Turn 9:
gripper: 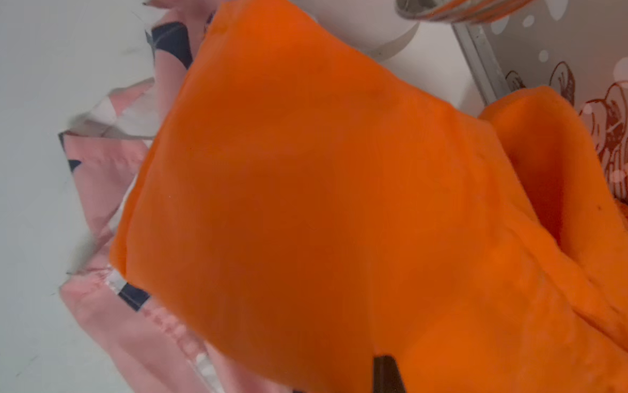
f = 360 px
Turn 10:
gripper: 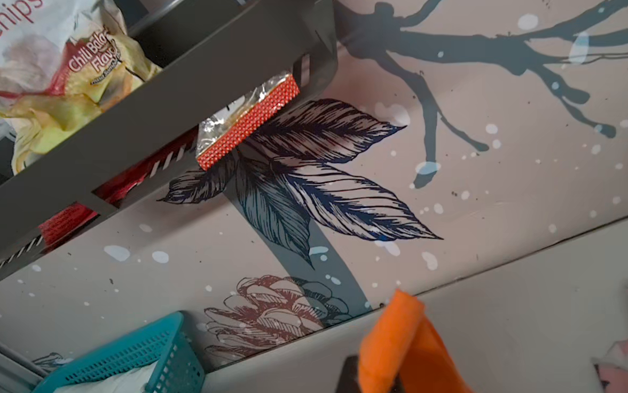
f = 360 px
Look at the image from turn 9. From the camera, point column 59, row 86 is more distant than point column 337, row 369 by 0.12 meters.
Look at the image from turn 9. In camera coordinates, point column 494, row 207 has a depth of 0.15 meters.
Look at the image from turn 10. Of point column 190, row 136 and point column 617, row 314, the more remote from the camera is point column 617, row 314.
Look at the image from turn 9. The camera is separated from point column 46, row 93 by 0.21 meters.
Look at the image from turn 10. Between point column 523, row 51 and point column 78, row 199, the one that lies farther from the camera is point column 523, row 51.
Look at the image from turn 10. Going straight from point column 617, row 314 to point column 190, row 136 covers 0.42 meters.
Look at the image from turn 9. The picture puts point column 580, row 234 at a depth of 0.17 meters.
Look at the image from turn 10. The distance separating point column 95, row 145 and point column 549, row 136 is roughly 0.44 meters.
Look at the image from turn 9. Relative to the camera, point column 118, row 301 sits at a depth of 0.19 meters.
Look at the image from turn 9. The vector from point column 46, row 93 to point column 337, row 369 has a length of 0.21 meters.
